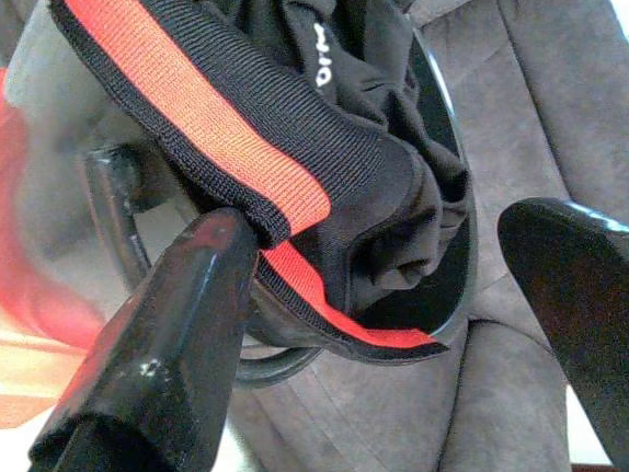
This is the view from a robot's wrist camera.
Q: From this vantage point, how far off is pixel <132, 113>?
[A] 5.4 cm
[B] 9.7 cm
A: B
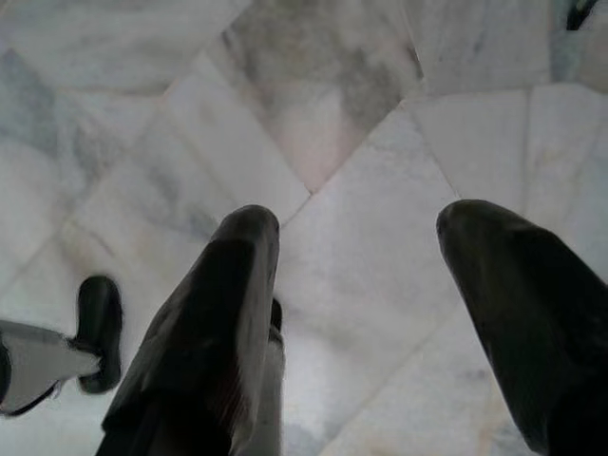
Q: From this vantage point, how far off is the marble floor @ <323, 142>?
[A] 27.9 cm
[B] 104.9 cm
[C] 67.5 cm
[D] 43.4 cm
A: C
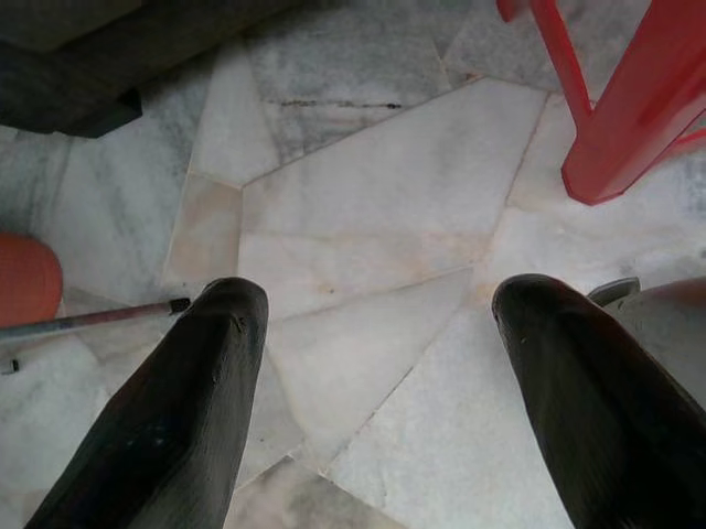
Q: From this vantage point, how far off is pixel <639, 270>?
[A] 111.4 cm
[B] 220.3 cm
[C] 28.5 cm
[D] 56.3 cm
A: D
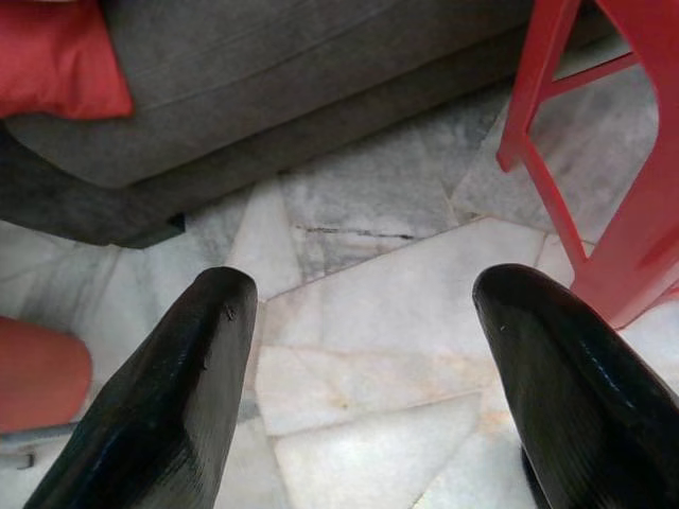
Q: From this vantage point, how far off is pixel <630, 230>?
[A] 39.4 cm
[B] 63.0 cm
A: A
